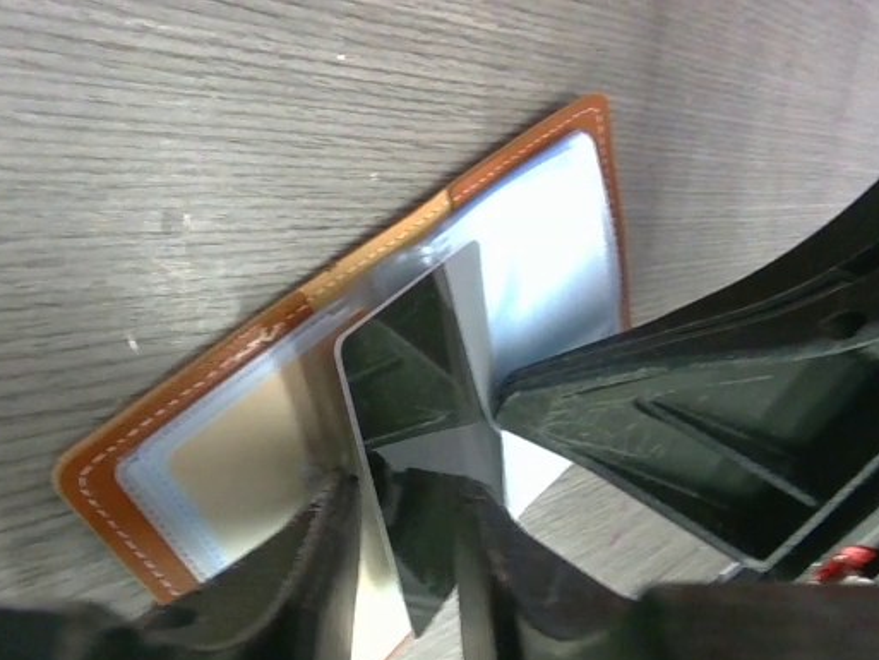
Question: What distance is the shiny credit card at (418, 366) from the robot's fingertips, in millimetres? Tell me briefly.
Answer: About 31 mm straight-line.

